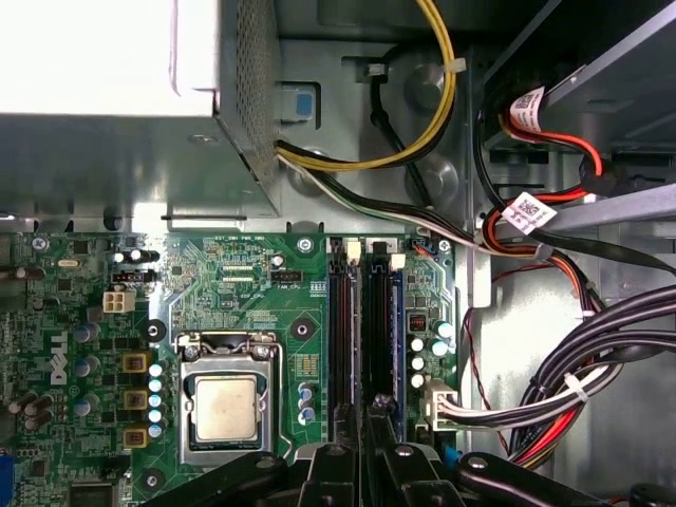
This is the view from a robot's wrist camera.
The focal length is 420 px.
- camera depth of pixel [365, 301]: 21.3 centimetres.
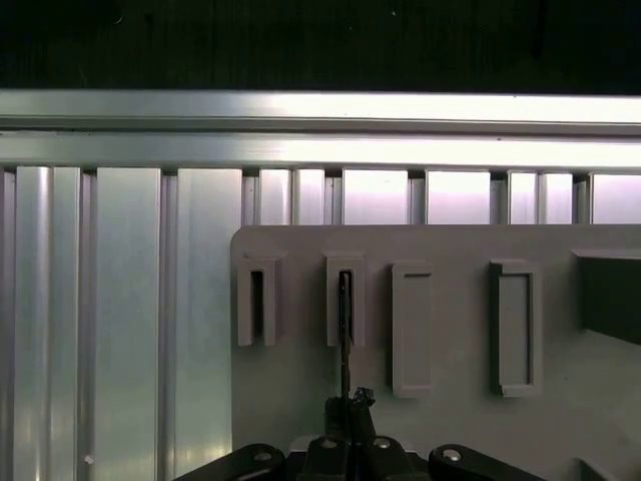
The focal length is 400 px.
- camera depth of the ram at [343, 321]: 16.7 centimetres.
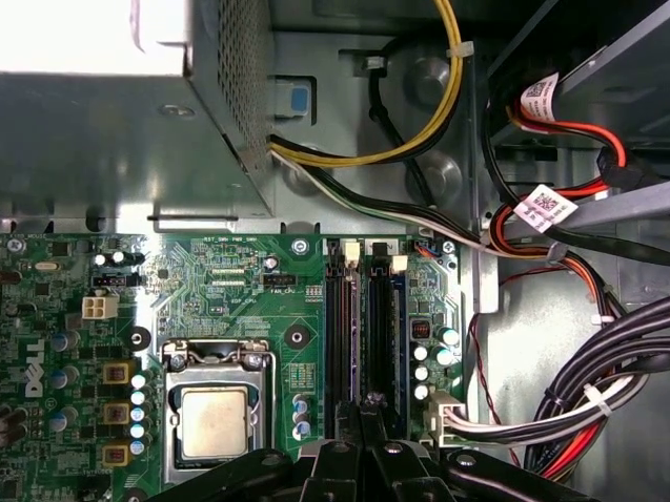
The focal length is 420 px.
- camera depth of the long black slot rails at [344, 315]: 19.7 centimetres.
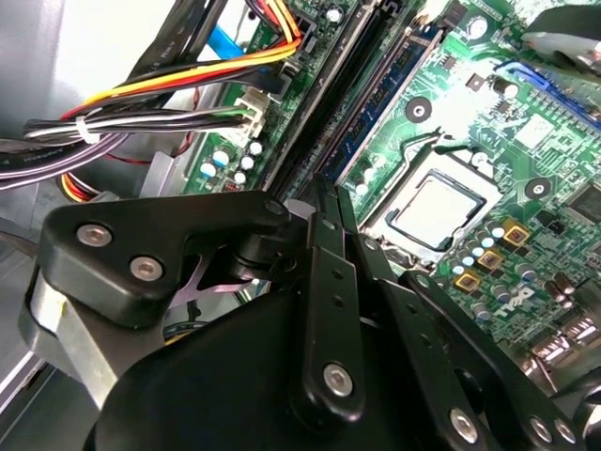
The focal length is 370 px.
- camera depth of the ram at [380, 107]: 16.7 centimetres.
